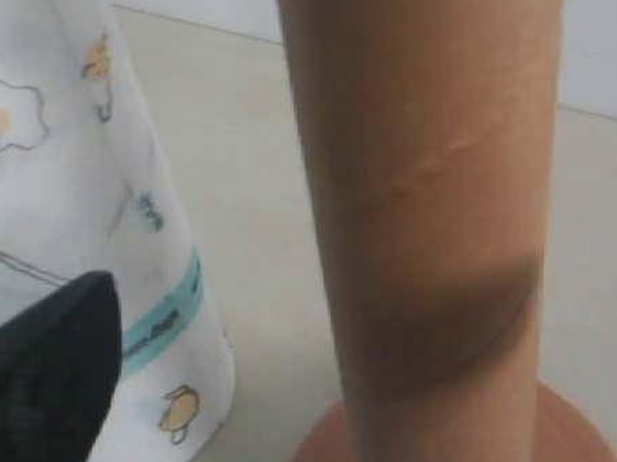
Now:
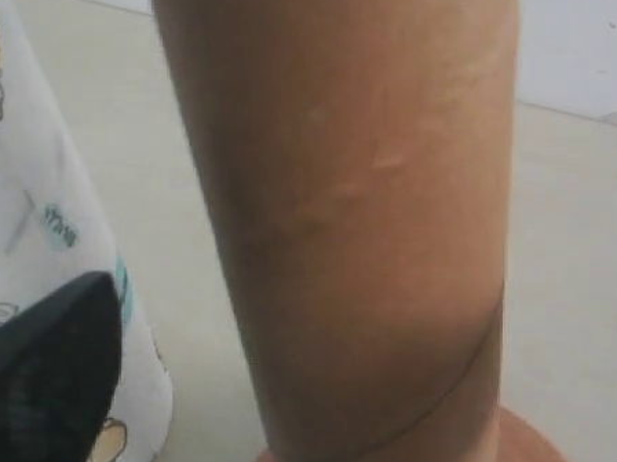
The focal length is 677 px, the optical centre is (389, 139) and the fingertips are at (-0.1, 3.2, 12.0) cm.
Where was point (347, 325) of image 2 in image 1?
[417, 276]
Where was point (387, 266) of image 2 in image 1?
[454, 228]
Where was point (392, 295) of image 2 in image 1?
[456, 252]
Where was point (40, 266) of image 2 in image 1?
[134, 247]
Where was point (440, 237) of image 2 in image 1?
[495, 204]
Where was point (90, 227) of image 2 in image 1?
[172, 216]
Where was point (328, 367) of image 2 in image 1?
[399, 313]
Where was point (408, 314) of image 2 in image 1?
[467, 268]
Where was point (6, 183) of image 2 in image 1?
[110, 174]
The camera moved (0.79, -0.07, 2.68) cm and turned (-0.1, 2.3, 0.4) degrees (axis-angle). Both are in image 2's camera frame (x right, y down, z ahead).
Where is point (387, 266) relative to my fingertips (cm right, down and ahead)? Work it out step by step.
In image 1: (454, 228)
Lens distortion: small
With the camera's turn undone = (454, 228) rotated by (0.1, -2.3, -0.4) degrees = (427, 226)
Shift in x = 427 − 387 = 40 px
Pixels from centre = 427 − 389 = 38 px
Depth = (focal length × move right − pixels from centre × move ahead) ÷ shift = (677 × 0.79 − 38 × 2.68) ÷ 40 = (534.83 − 101.84) ÷ 40 = 432.99 ÷ 40 = 10.8 cm
Right of the camera = (x − centre x) × depth ÷ focal length = (387 − 389) × 10.8 ÷ 677 = 0.0 cm
Down from the camera = (y − centre y) × depth ÷ focal length = (266 − 139) × 10.8 ÷ 677 = 2.0 cm
From the fingertips = (right, down, depth) − fingertips = (0.0, 2.0, 10.8) − (-0.1, 3.2, 12.0) = (0.1, -1.2, -1.2) cm
Between the fingers? maybe
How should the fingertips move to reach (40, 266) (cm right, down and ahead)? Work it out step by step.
In image 1: (134, 247)
Lens distortion: small
With the camera's turn undone = (134, 247) rotated by (0.1, -2.3, -0.4) degrees = (103, 249)
Shift in x = 103 − 40 = 63 px
Pixels from centre = 103 − 389 = -286 px
Depth = (focal length × move right − pixels from centre × move ahead) ÷ shift = (677 × 0.79 − (-286) × 2.68) ÷ 63 = (534.83 − (-766.48)) ÷ 63 = 1301.31 ÷ 63 = 20.7 cm
Right of the camera = (x − centre x) × depth ÷ focal length = (40 − 389) × 20.7 ÷ 677 = -10.7 cm
Down from the camera = (y − centre y) × depth ÷ focal length = (266 − 139) × 20.7 ÷ 677 = 3.9 cm
From the fingertips = (right, down, depth) − fingertips = (-10.7, 3.9, 20.7) − (-0.1, 3.2, 12.0) = (-10.6, 0.7, 8.7) cm
Between the fingers? no
